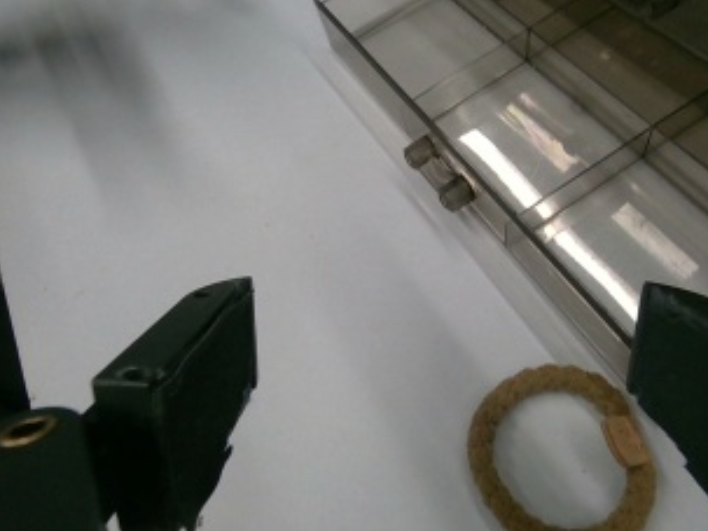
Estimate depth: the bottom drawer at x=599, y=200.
It's roughly 18.9 centimeters from the lens.
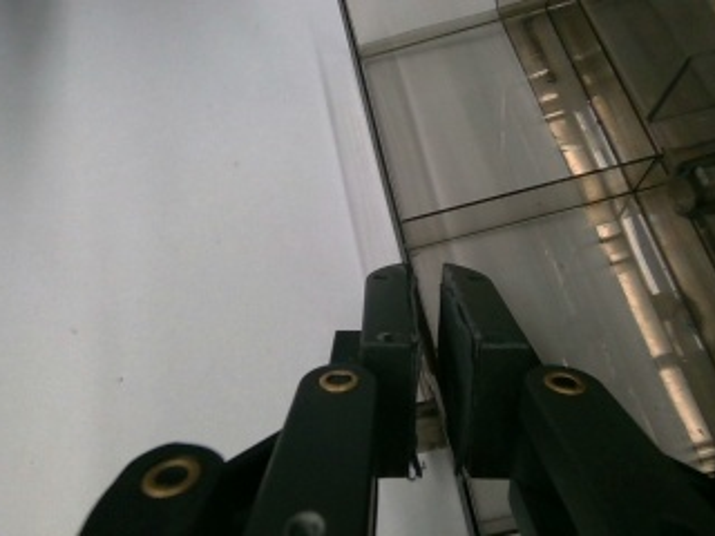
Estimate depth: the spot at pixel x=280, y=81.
It's roughly 17.0 centimeters from the lens.
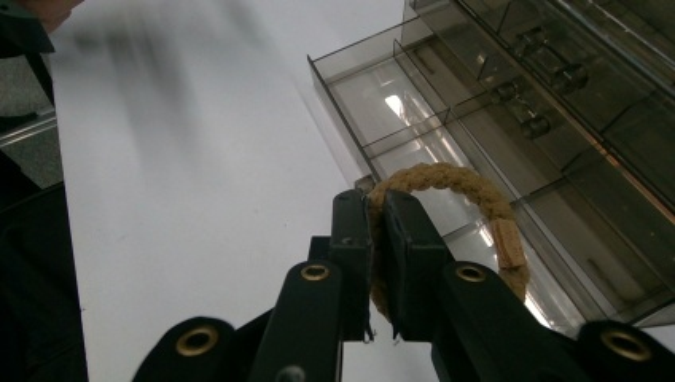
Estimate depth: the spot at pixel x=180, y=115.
It's roughly 26.7 centimeters from the lens.
